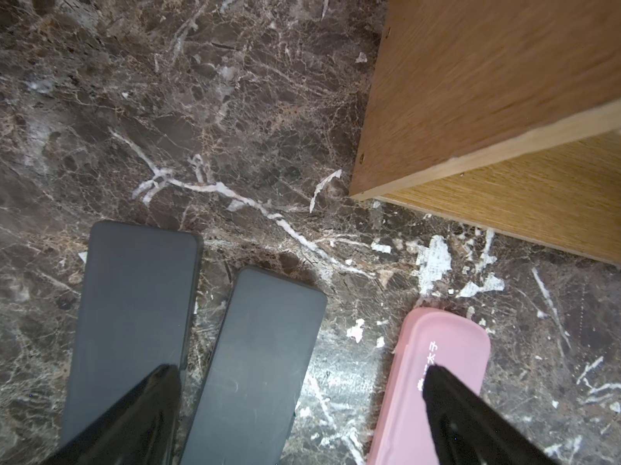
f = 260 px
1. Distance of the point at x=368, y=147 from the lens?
0.20 meters.
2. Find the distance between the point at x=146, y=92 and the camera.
0.19 meters.
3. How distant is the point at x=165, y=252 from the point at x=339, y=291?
0.14 meters.
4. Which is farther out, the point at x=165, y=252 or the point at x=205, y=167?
The point at x=205, y=167.
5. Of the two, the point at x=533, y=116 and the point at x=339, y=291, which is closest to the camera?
The point at x=533, y=116.
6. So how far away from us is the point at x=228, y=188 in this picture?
0.20 meters.
